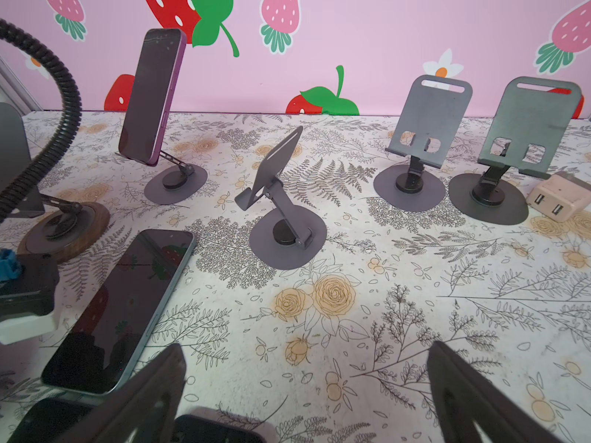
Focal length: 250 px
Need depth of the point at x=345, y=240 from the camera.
270 mm
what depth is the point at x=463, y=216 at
273 mm
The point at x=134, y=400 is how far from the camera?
72 mm
